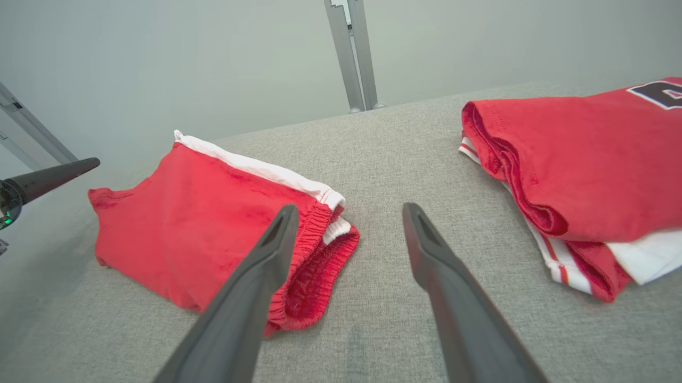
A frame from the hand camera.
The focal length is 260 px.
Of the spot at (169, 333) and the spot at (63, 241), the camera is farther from the spot at (63, 241).
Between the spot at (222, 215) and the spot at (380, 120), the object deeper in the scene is the spot at (380, 120).
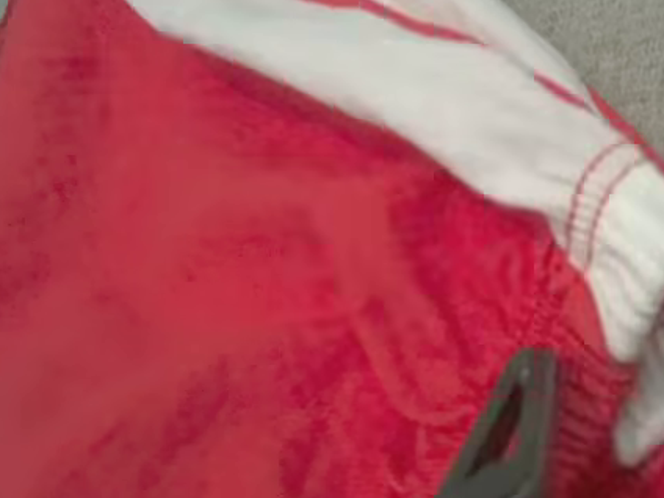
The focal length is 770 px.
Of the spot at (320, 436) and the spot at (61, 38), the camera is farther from the spot at (61, 38).
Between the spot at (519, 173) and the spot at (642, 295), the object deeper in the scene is the spot at (519, 173).
